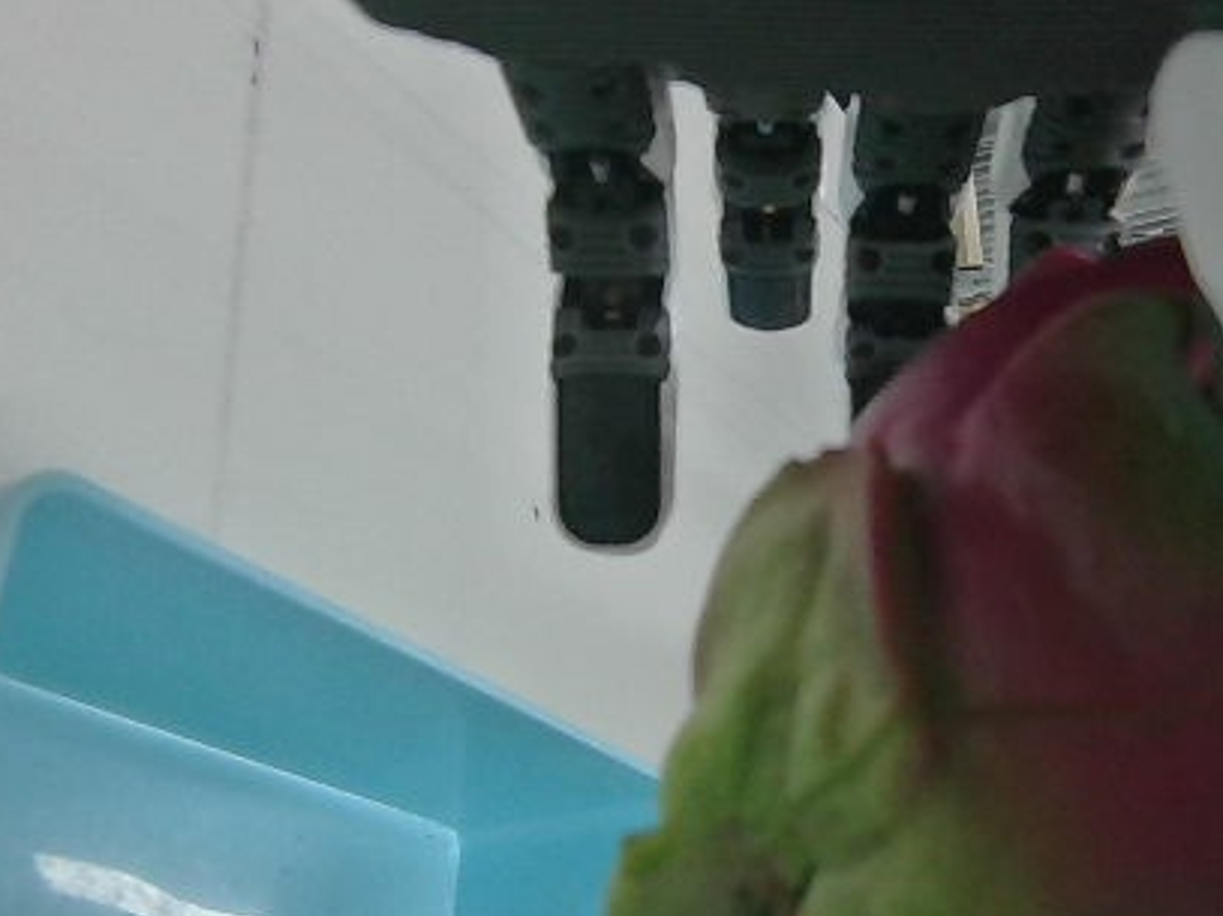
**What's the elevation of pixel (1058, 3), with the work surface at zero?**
About 32.0 cm.

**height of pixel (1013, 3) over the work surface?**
About 31.7 cm.

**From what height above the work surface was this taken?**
About 32.8 cm.

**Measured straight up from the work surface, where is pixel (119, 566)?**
About 8.4 cm.

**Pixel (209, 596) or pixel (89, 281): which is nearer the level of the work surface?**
Pixel (89, 281).

